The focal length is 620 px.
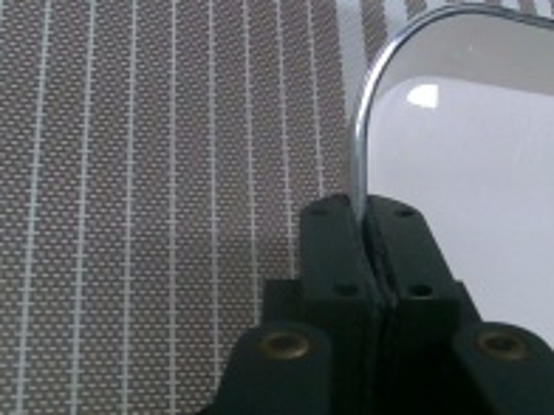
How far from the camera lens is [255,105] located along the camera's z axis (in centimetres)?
20.5

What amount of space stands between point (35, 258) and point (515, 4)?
0.237 m

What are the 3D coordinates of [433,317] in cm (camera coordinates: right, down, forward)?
(2.0, 1.4, 7.8)

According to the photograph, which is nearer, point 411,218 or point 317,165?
point 411,218

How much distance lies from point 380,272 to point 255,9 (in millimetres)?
150

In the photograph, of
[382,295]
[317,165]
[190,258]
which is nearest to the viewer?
[382,295]

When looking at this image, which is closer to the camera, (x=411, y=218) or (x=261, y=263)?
(x=411, y=218)

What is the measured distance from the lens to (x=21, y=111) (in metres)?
0.172

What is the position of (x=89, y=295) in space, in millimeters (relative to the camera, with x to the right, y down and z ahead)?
(-50, 23, 166)

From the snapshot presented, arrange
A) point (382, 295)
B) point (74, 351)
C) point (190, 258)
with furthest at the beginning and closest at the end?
point (190, 258) → point (74, 351) → point (382, 295)

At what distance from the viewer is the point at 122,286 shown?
0.171 meters

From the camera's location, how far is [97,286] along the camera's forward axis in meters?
0.168

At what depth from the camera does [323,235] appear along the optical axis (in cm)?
9.7

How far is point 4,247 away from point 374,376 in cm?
11.5

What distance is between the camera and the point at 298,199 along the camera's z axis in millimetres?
201

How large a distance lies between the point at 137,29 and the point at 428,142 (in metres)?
0.097

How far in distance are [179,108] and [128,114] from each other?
16 millimetres

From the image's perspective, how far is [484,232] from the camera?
0.171 m

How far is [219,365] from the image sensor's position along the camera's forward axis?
0.576 ft

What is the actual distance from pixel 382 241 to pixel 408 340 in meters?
0.019

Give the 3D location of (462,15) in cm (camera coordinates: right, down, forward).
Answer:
(4.6, -4.8, 15.2)

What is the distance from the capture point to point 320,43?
224mm
